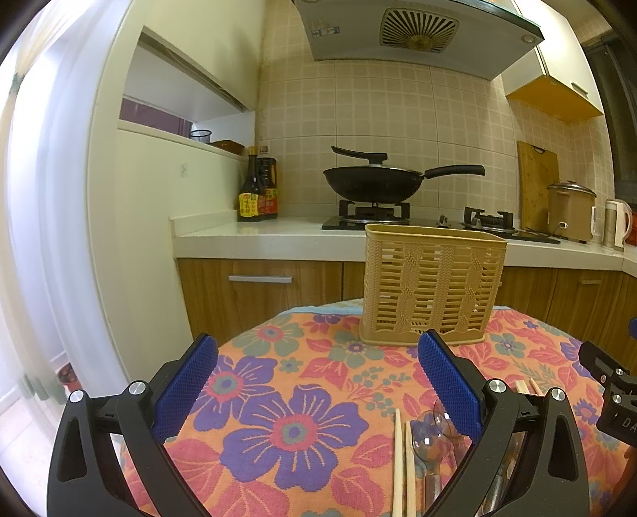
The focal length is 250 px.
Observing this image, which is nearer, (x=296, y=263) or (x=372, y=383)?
(x=372, y=383)

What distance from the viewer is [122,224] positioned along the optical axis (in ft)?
1.191

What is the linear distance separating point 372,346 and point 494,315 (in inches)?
9.69

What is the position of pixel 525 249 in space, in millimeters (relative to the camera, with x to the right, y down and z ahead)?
(477, -25, 431)

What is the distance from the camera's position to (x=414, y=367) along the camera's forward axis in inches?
9.98

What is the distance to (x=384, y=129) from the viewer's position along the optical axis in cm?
95.6

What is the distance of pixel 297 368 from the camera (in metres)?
0.261

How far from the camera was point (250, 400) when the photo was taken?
208mm

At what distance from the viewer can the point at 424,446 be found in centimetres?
14.9

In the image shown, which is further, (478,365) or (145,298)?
(145,298)

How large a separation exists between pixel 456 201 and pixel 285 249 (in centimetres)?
87.3

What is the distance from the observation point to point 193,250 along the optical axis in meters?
0.525

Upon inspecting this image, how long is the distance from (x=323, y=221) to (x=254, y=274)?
0.355 m

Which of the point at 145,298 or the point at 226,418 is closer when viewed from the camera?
the point at 226,418

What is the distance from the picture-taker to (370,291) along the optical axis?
29.5 centimetres

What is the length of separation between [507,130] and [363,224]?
1.009 m

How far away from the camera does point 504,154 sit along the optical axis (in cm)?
88.9

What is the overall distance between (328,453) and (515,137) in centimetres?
142.6

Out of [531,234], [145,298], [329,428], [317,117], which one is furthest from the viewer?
[317,117]

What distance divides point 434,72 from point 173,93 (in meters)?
1.117

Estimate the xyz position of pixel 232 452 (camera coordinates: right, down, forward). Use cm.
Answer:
(-6.9, 15.4, 14.7)

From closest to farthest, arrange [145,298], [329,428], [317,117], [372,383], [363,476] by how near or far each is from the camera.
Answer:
[363,476] < [329,428] < [372,383] < [145,298] < [317,117]

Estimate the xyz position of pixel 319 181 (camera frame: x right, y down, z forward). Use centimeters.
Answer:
(0.3, -33.0, 104.1)
